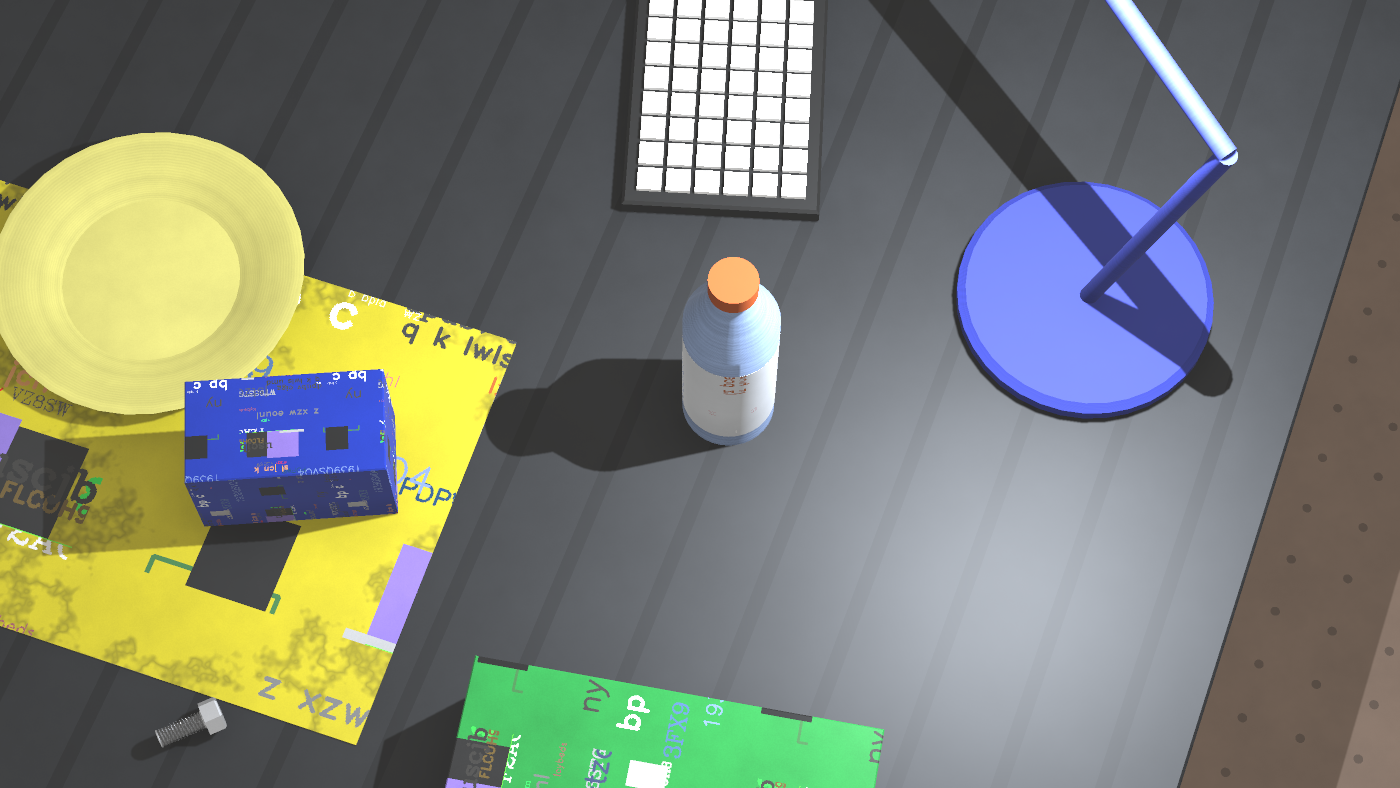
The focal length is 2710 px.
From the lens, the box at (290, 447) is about 5.4 ft away.
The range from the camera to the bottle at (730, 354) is 5.3 ft.
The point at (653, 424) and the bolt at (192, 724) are 1.1 ft apart.
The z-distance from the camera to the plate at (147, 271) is 5.8 ft.
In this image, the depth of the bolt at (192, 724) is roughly 5.4 ft.
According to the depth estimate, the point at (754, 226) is 5.9 ft from the camera.
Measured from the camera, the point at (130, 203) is 5.8 ft away.
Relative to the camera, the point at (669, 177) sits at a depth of 5.8 ft.
